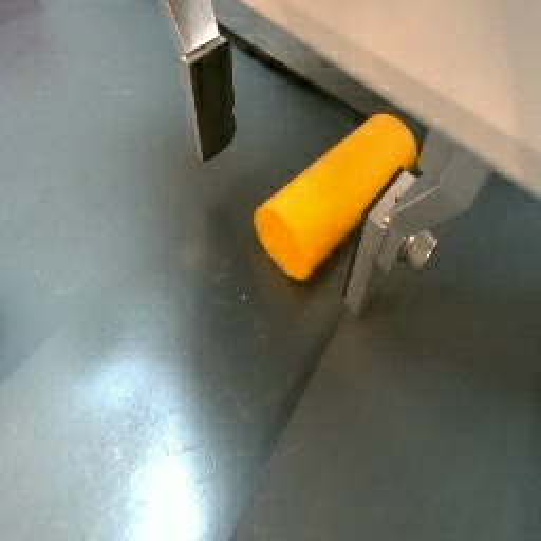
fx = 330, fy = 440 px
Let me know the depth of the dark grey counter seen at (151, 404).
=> 12 centimeters.
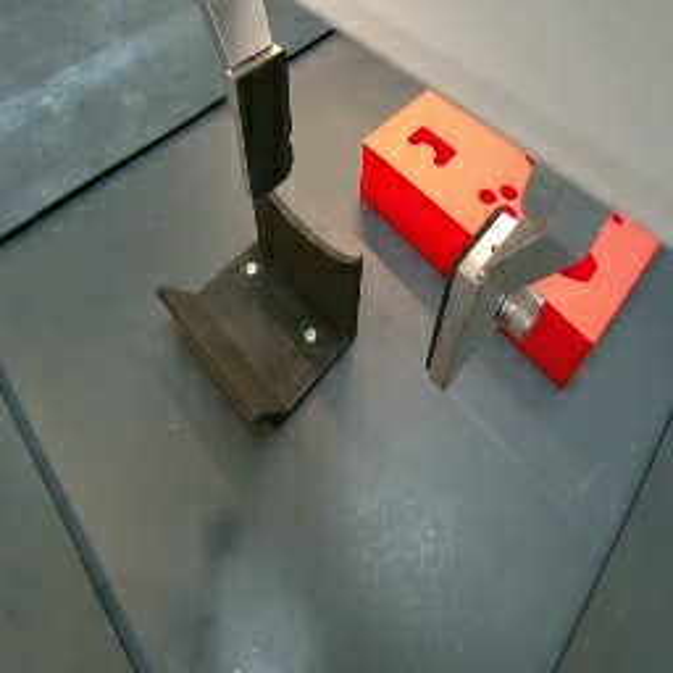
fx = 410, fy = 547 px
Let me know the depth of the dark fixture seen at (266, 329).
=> 34 centimeters.
